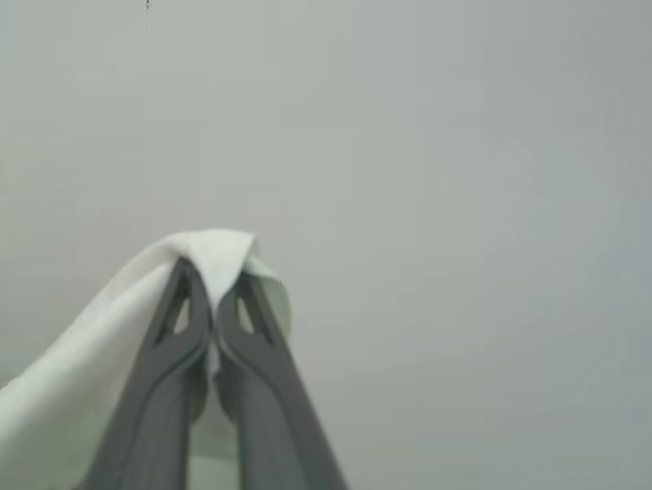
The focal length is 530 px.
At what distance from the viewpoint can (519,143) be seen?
512mm

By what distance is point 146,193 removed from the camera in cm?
59.5

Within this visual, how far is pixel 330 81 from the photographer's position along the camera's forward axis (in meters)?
0.527

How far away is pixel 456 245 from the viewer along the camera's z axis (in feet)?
1.783

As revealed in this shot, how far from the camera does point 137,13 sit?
54.4 centimetres

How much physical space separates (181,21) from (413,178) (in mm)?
295

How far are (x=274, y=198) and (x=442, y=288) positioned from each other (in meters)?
0.193

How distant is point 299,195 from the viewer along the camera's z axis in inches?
22.05

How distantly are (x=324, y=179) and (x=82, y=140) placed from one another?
0.306 meters

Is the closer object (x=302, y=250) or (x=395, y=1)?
(x=395, y=1)

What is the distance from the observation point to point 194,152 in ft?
1.872

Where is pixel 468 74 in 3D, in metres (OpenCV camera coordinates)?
(0.126, -0.155, 0.504)

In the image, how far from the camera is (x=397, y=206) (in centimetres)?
54.4

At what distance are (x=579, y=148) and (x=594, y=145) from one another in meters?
0.011

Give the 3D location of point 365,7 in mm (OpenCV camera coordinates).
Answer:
(36, -225, 505)

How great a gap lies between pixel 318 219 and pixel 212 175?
0.130 metres

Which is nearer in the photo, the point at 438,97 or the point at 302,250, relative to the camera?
the point at 438,97

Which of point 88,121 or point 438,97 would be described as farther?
point 88,121

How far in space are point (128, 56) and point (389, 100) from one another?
11.61 inches

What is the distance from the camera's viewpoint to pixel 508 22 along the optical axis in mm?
489

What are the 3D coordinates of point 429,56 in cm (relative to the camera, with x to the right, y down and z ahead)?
(9.3, -17.4, 50.7)
